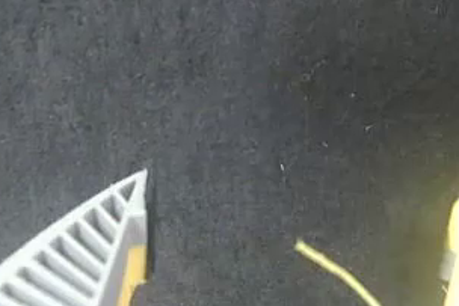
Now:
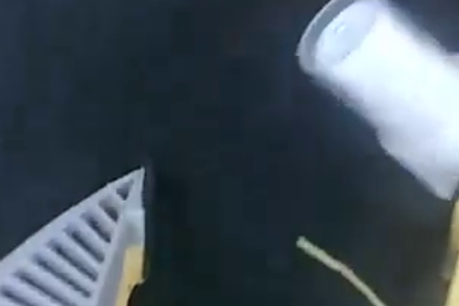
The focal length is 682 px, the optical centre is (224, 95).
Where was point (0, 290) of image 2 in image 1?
on the gripper
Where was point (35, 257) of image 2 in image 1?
on the gripper
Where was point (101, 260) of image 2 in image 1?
on the gripper
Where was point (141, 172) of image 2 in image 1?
on the gripper
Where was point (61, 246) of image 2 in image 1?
on the gripper
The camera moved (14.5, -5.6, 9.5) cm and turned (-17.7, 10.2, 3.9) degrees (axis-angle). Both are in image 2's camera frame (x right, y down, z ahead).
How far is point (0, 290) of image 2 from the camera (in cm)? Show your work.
Same point in image 1: it moves with the camera, so can't triangulate
Depth by eye ≈ 9.6 cm
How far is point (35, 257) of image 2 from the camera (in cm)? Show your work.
Same point in image 1: it moves with the camera, so can't triangulate
Depth by eye ≈ 10.2 cm
